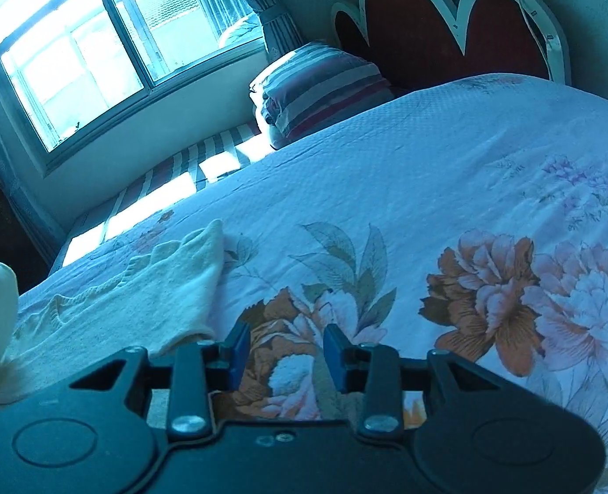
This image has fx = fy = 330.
the floral bedspread near (427, 201) further from lens than point (348, 29)
[A] No [B] Yes

A

Could you tell me how far apart the cream knitted sweater near (128, 302) and the floral bedspread near (427, 201) really are?
[A] 62 centimeters [B] 32 centimeters

B

How much more distant than point (562, 296) is the cream knitted sweater near (128, 302)?
[A] 16 centimeters [B] 4 centimeters [C] 8 centimeters

A

Please determine how far apart point (562, 296) and point (209, 168) are.
[A] 76 centimeters [B] 41 centimeters [C] 22 centimeters [D] 143 centimeters

D

